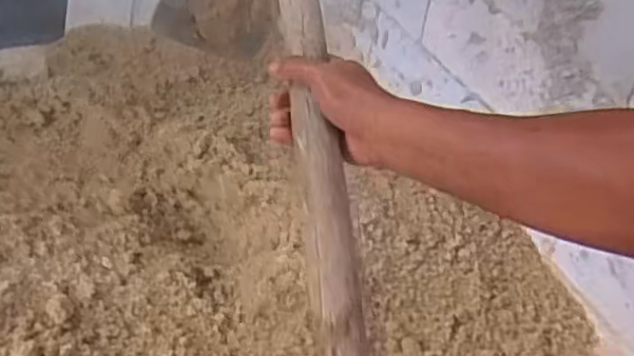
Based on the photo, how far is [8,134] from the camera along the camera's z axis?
1507 millimetres

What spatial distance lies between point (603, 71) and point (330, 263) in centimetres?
71.8

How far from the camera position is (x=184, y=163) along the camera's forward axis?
1.44m

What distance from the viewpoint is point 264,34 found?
944mm

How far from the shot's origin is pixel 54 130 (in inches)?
60.95

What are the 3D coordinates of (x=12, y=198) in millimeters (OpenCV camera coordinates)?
(-596, 42, 1263)

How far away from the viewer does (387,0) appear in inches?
57.23

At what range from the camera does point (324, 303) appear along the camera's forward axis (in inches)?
20.94

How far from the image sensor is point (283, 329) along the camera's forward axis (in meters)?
1.24

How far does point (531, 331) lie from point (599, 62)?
19.14 inches

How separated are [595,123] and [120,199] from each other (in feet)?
3.46

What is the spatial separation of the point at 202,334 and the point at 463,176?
2.560ft

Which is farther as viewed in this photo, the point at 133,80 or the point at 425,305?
the point at 133,80

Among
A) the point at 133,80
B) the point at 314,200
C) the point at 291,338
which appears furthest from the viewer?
the point at 133,80

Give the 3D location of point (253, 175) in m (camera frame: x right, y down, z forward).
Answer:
(-0.136, -0.008, 1.405)

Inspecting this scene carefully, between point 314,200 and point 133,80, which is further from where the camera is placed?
point 133,80

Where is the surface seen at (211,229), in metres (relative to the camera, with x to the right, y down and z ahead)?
(-0.223, 0.102, 1.400)

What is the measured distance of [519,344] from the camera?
1270 millimetres

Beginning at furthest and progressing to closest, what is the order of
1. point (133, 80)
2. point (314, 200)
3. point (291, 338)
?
point (133, 80)
point (291, 338)
point (314, 200)

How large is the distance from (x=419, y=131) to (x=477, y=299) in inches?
31.57

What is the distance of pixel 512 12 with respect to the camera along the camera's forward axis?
119.4 centimetres

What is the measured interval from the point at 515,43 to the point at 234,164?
1.933 ft
